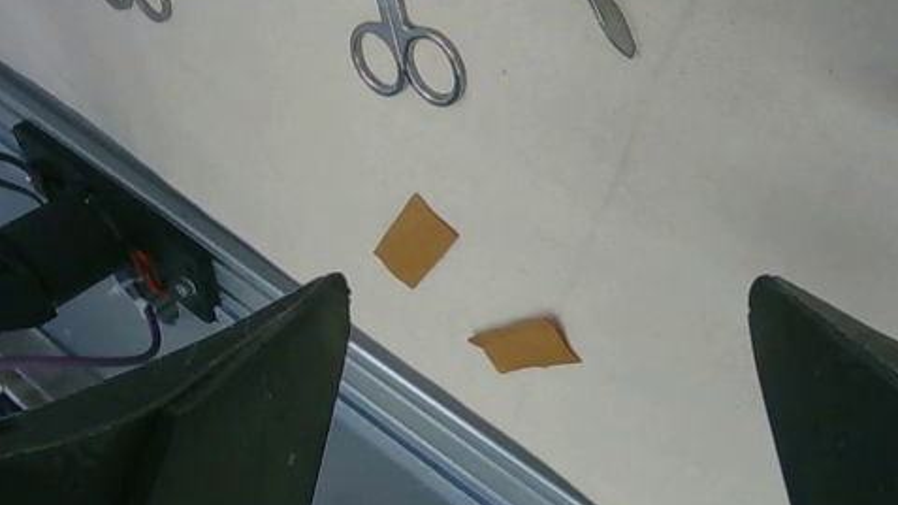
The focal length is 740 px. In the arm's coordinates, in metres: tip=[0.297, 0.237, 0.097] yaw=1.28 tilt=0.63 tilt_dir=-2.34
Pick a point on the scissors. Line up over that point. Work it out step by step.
Scissors: at (396, 31)
Going straight down, the gripper lands at: (714, 124)
Offset right in the image ≈ -0.120 m
Offset up in the image ≈ 0.002 m
Image right, in the arm's axes = (cos(yaw), sin(yaw)) = (cos(1.28), sin(1.28)) = (0.287, 0.958)
Image up, in the arm's axes = (-sin(yaw), cos(yaw)) = (-0.958, 0.287)
Move = offset right × image right + offset up × image up = -0.120 × (0.287, 0.958) + 0.002 × (-0.958, 0.287) = (-0.036, -0.114) m
Goal = tip + move = (0.297, 0.237) + (-0.036, -0.114) = (0.261, 0.123) m
Distance to move = √((-0.036)² + (-0.114)²) = 0.120 m
Lined up before moving (within 0.02 m)? 0.120 ≥ 0.02, so no
